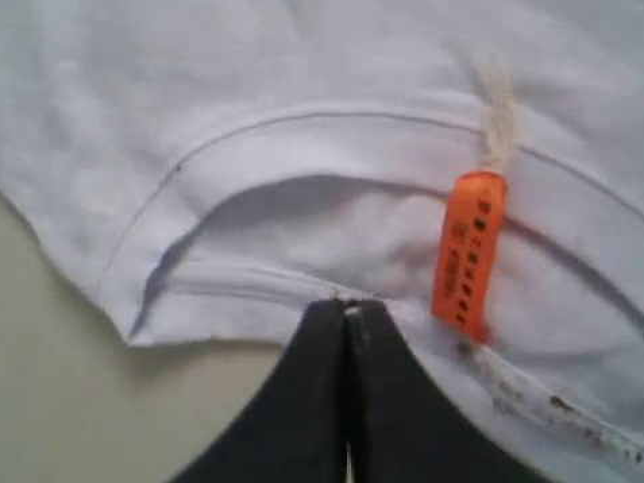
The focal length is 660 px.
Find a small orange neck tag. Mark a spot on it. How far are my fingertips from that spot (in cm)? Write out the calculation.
Where the fingertips would meet: at (347, 350), depth ~ 12.0 cm
Small orange neck tag: at (477, 203), depth ~ 15.9 cm
Forward = object depth - fingertip depth = 15.9 - 12.0 = 3.9 cm
Right of the fingertips ~ 3.2 cm
Down from the fingertips ~ -2.5 cm
Straight-line distance = sqrt(forward**2 + right**2 + down**2) = sqrt(3.9**2 + 3.2**2 + (-2.5)**2) = 5.6 cm
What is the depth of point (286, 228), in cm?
19.9
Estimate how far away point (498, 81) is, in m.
0.17
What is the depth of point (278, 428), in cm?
7.7
